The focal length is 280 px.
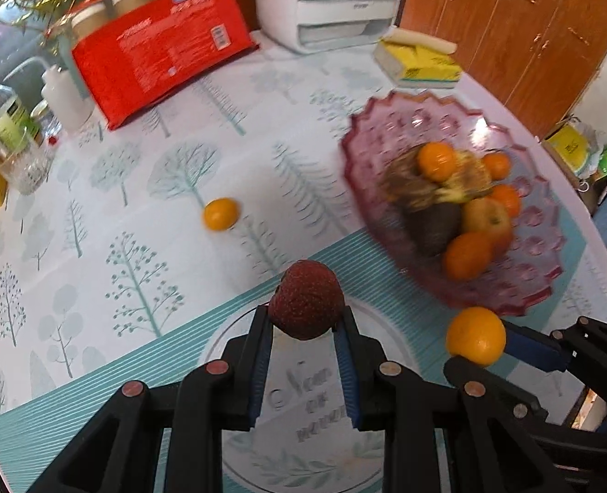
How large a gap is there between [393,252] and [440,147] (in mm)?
127

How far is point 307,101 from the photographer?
14.36 inches

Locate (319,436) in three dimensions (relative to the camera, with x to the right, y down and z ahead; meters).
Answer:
(0.014, 0.162, 0.202)

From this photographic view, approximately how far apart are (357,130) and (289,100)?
162mm

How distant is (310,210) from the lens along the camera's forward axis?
0.291m

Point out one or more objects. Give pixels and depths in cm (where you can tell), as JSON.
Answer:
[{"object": "orange", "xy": [476, 335], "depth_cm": 11.1}, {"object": "yellow tissue box", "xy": [420, 61], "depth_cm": 35.9}, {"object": "pink glass fruit bowl", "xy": [392, 125]}, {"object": "dark red lychee", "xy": [306, 300], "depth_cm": 10.5}]

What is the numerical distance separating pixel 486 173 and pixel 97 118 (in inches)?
22.75

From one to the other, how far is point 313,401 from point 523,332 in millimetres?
173

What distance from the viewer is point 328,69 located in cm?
40.6

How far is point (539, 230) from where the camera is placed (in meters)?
0.242

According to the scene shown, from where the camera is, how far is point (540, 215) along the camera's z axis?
24.7 centimetres

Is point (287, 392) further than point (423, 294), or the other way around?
point (423, 294)

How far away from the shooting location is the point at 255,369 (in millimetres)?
82

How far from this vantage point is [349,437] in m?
0.202

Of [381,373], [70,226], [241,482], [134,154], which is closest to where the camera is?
[381,373]

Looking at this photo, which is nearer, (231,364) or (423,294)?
(231,364)

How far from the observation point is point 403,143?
303 mm

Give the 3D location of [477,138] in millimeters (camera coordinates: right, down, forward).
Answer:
(228, -140, 299)
